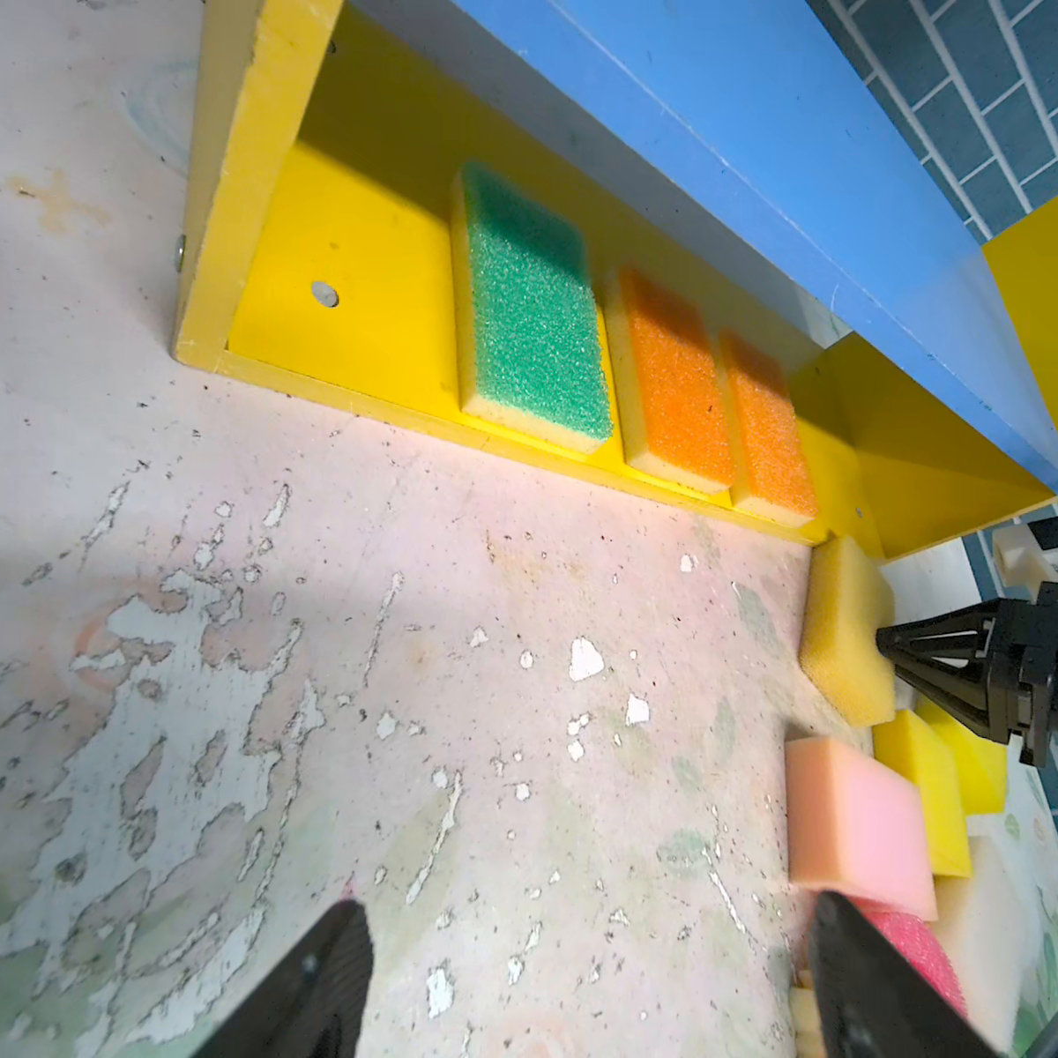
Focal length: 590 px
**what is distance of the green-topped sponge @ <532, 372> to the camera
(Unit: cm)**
Around 24.9 cm.

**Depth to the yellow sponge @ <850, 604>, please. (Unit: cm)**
It's about 39.3 cm away.

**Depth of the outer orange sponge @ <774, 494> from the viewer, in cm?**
Roughly 35.6 cm from the viewpoint.

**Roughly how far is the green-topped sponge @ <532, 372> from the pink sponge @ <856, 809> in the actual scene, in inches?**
About 10.5 in.

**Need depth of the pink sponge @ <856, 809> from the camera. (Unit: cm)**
Maybe 31.9 cm.

